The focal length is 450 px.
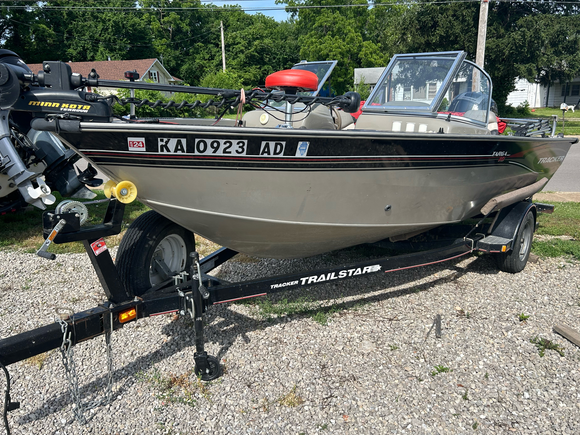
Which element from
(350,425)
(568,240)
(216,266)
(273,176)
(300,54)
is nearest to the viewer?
(350,425)

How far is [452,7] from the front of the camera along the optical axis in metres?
23.4

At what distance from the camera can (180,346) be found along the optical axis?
354 centimetres

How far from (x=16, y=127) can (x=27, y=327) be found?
2885mm

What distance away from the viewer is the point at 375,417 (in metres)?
2.75

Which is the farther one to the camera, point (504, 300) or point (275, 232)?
point (504, 300)

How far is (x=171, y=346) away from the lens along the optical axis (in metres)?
3.54

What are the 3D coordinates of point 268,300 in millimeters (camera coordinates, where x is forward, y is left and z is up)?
(4323, 207, -787)

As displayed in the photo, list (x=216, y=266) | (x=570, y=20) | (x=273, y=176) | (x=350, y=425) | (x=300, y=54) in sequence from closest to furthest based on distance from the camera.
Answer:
1. (x=350, y=425)
2. (x=273, y=176)
3. (x=216, y=266)
4. (x=570, y=20)
5. (x=300, y=54)

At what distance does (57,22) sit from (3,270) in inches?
1673

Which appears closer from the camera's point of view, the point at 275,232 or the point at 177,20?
the point at 275,232

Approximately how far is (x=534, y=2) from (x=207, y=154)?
2694 cm

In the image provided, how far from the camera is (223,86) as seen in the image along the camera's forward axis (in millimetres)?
29320

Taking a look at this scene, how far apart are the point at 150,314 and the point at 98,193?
6132mm

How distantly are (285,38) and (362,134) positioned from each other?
186 ft

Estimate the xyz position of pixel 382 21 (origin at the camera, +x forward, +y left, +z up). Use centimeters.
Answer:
(4205, -855, 1806)

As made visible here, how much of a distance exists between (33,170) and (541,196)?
28.1ft

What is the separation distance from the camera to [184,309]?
3092 millimetres

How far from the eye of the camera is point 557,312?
160 inches

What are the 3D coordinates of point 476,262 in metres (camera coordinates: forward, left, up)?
(5.45, -2.24, -0.54)

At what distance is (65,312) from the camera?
416 cm

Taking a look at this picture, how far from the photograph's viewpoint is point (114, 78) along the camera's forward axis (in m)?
34.0

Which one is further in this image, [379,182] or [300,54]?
[300,54]
